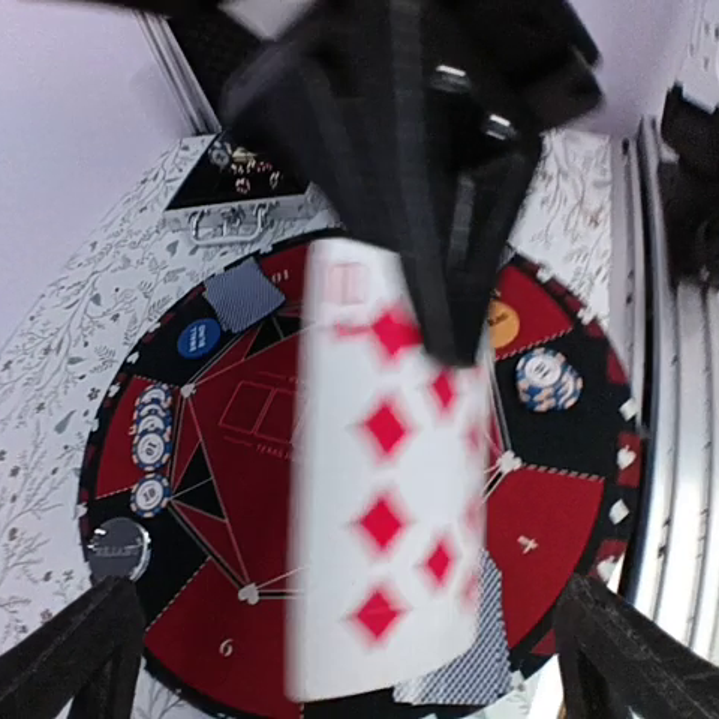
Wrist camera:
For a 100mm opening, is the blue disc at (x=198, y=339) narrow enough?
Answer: Yes.
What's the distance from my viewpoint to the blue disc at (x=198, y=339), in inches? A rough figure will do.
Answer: Depth: 19in.
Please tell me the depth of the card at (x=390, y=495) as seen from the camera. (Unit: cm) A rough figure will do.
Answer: Looks like 9cm.
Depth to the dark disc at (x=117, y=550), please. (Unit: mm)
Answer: 367mm from the camera.
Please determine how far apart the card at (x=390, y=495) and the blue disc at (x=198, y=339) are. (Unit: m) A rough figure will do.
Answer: Around 0.43m, point to point.
